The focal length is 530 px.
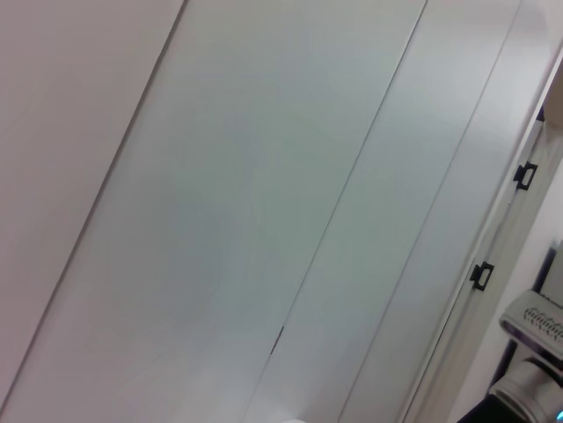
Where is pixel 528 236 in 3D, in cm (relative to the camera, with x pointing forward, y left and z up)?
(205.2, -95.7, -8.6)

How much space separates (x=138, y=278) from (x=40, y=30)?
22.6 centimetres

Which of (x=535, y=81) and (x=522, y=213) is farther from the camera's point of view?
(x=522, y=213)

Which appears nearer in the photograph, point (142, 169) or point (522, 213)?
point (142, 169)

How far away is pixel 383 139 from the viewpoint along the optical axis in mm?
764

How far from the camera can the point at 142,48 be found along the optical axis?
16.15 inches

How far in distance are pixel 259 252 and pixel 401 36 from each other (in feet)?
1.124

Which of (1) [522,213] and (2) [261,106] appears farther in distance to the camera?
(1) [522,213]

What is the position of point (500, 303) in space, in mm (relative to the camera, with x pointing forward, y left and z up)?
(2033, -847, -337)

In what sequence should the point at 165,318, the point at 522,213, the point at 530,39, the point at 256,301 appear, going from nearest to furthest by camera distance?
1. the point at 165,318
2. the point at 256,301
3. the point at 530,39
4. the point at 522,213

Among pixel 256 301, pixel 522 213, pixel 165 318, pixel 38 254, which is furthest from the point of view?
pixel 522 213

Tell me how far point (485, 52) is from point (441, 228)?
0.345 metres

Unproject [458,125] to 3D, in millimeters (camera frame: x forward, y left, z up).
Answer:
(980, -332, 160)

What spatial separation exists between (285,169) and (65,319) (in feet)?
0.916

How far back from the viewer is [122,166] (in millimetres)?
432

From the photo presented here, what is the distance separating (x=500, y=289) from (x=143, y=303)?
1801mm

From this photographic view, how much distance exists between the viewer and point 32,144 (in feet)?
1.214

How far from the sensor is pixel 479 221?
1.287 meters

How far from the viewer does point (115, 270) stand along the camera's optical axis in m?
0.463

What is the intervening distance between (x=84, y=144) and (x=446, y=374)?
1829 mm

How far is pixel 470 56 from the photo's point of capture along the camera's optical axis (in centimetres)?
91.0

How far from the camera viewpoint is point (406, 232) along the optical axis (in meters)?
0.958

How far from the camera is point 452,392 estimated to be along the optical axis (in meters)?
1.913
